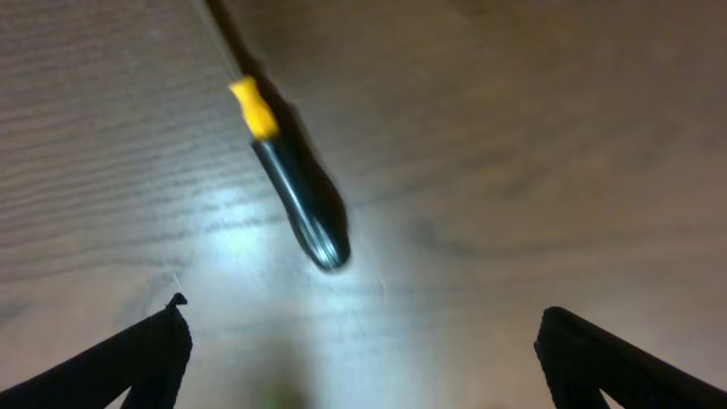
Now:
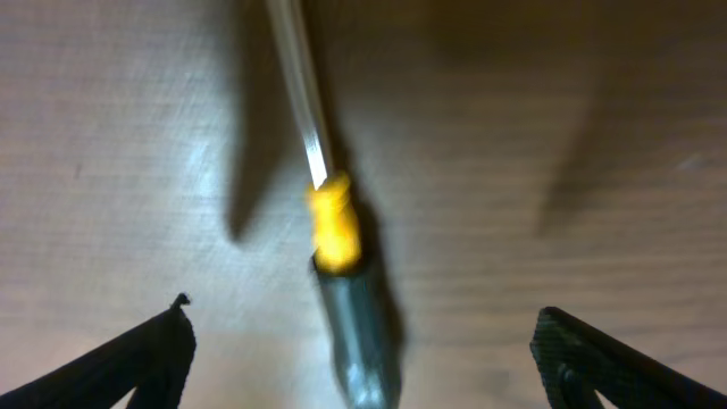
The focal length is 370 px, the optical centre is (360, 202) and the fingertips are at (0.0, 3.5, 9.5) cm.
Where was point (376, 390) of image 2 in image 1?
[329, 242]
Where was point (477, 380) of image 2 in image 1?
[413, 232]
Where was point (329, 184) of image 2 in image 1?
[240, 80]
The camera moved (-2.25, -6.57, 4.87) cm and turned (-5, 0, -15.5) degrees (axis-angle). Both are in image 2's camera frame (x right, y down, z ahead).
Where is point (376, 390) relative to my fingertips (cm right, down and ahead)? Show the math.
In image 1: (329, 242)
Lens distortion: small
Corrected for the turn = (329, 242) rotated by (5, 0, 15.5) degrees = (324, 200)
Parallax in y = 200 - 390 = -190 px
Pixels from centre = 200 - 202 = -2 px
Depth = (focal length · move down - pixels from centre · move ahead) / parallax = (370 · (-6.57) - (-2) · 4.87) / (-190) = (-2430.9 - (-9.74)) / (-190) = -2421.16 / (-190) = 12.7 cm
Right of the camera = (x - centre x) · depth / focal length = (376 - 360) · 12.7 / 370 = 0.5 cm
Down from the camera = (y - centre y) · depth / focal length = (390 - 202) · 12.7 / 370 = 6.5 cm
Offset = (right, down, depth) - fingertips = (0.5, 6.5, 12.7) - (0.0, 3.5, 9.5) = (0.5, 3.0, 3.2) cm
Would the fingertips close on that exact spot? no
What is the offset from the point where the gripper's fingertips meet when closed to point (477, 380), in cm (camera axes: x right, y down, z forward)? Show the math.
In image 1: (413, 232)
Lens distortion: small
Corrected for the turn = (413, 232) rotated by (5, 0, 15.5) degrees = (407, 213)
Parallax in y = 213 - 380 = -167 px
Pixels from centre = 213 - 202 = 11 px
Depth = (focal length · move down - pixels from centre · move ahead) / parallax = (370 · (-6.57) - 11 · 4.87) / (-167) = (-2430.9 - 53.57) / (-167) = -2484.47 / (-167) = 14.9 cm
Right of the camera = (x - centre x) · depth / focal length = (477 - 360) · 14.9 / 370 = 4.7 cm
Down from the camera = (y - centre y) · depth / focal length = (380 - 202) · 14.9 / 370 = 7.2 cm
Offset = (right, down, depth) - fingertips = (4.7, 7.2, 14.9) - (0.0, 3.5, 9.5) = (4.7, 3.7, 5.4) cm
Would the fingertips close on that exact spot? no
